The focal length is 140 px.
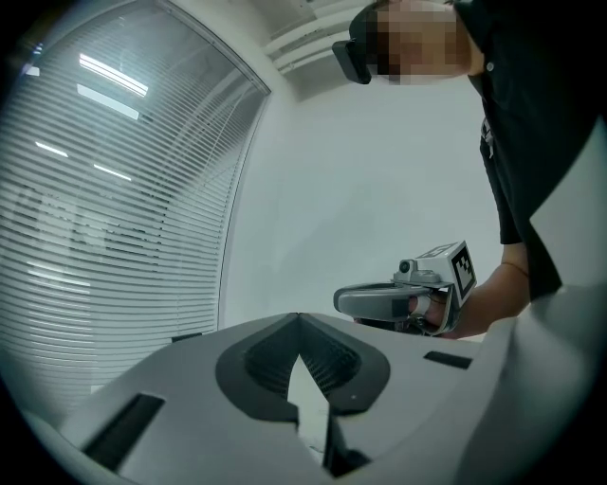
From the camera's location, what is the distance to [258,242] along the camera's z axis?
743 millimetres

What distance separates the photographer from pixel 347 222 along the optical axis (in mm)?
650

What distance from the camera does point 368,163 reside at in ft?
2.113

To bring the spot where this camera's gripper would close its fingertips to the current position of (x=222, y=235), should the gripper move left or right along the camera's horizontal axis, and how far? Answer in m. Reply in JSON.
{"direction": "left", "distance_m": 0.367}

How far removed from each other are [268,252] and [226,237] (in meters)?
0.275

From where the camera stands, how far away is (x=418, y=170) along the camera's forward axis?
517 millimetres

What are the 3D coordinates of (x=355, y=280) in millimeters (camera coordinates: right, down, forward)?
(226, 167, 591)

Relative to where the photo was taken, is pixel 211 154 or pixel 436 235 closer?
pixel 436 235

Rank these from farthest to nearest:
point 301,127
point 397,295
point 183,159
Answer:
point 301,127 → point 183,159 → point 397,295

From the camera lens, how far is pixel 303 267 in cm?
72.2

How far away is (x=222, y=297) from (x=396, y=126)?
1.260m

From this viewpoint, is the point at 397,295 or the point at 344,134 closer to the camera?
the point at 397,295

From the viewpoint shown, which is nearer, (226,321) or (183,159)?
(183,159)

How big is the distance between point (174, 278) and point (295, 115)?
1459mm

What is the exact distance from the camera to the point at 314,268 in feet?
2.269

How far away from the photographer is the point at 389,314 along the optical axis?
10.8 centimetres

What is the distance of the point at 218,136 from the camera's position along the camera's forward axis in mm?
527

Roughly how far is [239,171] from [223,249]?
39.4cm

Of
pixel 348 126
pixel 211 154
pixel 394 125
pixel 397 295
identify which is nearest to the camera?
pixel 397 295

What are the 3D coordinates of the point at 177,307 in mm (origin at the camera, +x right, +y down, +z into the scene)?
(-461, 239, 399)

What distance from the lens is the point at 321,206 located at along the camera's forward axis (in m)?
0.730

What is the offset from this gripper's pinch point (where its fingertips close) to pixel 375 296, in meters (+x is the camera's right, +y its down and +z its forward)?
(0.054, -0.006, 0.002)

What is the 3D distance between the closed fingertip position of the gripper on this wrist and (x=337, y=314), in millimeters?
576

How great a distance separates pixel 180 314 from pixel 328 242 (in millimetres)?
697

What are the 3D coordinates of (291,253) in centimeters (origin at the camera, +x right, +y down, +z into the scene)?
(-6.2, 5.9, 76.9)

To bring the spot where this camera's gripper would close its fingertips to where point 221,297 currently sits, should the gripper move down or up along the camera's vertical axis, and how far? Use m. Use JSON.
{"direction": "down", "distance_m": 0.186}

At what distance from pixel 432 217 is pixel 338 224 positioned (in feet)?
1.386
